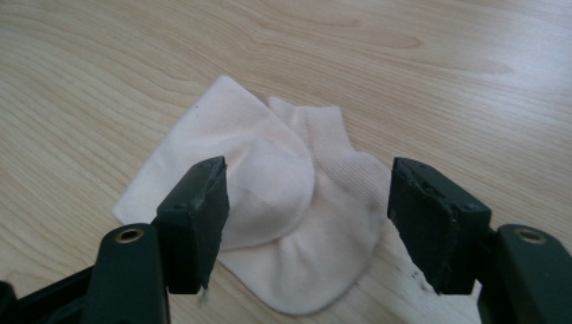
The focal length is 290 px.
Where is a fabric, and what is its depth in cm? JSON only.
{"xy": [297, 258], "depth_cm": 12.1}
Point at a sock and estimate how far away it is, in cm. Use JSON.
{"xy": [230, 126], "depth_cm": 14.2}
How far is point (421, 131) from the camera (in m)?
0.144
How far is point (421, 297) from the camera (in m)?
0.108
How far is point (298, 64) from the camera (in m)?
0.177
